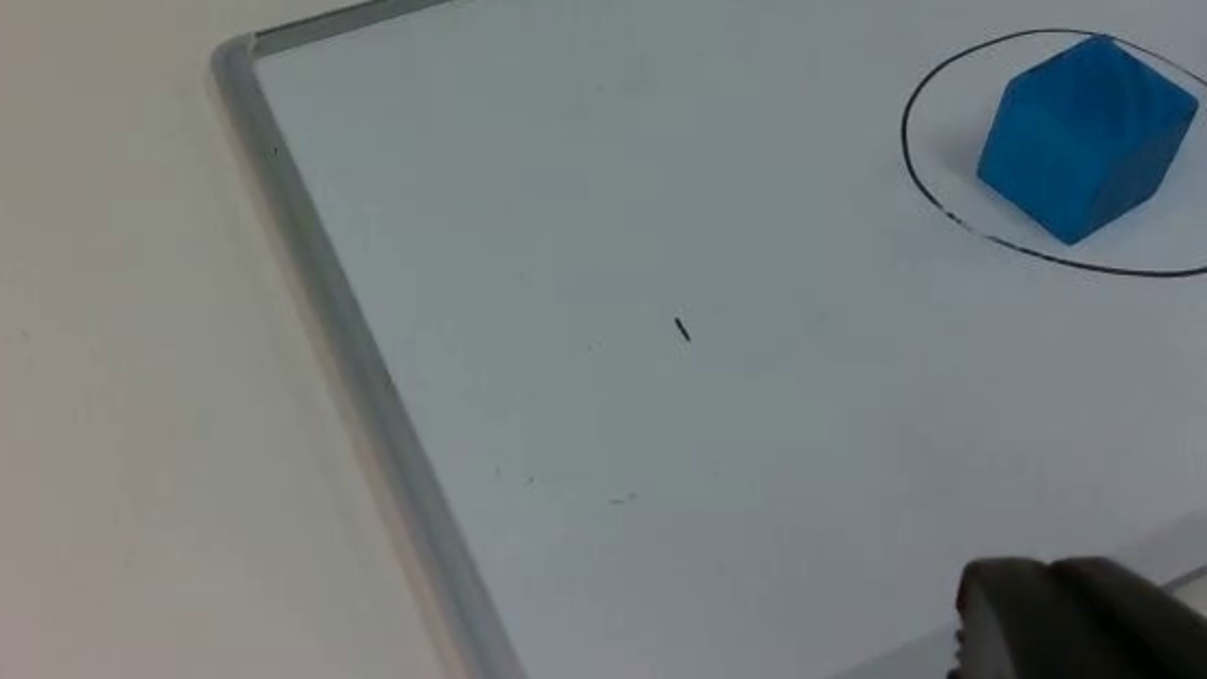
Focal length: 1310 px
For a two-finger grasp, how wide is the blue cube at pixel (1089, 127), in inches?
Around 2.8in, I'd say.
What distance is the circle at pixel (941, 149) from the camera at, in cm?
Close to 54.3cm.
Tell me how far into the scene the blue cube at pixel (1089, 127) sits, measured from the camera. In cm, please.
47.6cm from the camera.
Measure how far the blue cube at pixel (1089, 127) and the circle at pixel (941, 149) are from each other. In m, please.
My estimate is 0.074m.
